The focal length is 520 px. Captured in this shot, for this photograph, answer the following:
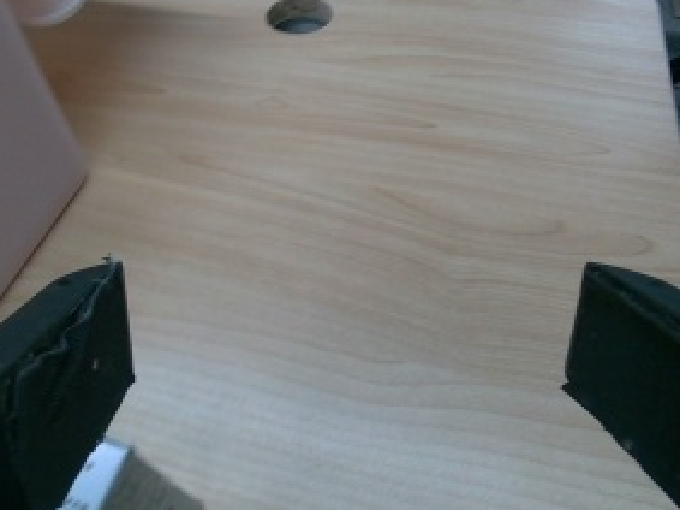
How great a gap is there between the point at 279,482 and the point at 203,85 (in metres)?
0.25

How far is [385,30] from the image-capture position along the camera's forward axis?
0.37 metres

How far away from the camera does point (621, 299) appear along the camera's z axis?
8.2cm

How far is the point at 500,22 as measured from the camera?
37.2 centimetres

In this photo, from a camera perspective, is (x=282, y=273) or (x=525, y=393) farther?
(x=282, y=273)

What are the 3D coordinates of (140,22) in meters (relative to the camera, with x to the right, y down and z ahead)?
(-0.150, -0.174, 0.380)

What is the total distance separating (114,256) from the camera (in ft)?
0.86

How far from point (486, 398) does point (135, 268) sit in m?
0.18

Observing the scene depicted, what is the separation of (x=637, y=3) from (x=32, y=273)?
43.2 cm

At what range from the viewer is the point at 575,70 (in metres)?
0.34

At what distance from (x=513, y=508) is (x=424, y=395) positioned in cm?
5.2

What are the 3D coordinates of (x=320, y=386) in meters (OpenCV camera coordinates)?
(-0.009, 0.057, 0.226)

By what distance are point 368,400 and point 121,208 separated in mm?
170

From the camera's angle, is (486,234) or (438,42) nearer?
(486,234)

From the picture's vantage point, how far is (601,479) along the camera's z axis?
20.7 centimetres

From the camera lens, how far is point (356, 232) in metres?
0.27

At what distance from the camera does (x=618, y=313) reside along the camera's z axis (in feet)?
0.27

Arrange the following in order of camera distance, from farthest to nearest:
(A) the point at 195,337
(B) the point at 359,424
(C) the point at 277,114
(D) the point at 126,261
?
1. (C) the point at 277,114
2. (D) the point at 126,261
3. (A) the point at 195,337
4. (B) the point at 359,424

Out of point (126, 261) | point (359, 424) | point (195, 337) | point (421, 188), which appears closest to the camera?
point (359, 424)

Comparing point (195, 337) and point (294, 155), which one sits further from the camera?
point (294, 155)

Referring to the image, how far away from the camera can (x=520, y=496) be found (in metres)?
0.20

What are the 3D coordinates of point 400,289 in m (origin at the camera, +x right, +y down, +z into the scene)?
(0.028, 0.017, 0.253)

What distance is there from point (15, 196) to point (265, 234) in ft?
0.40
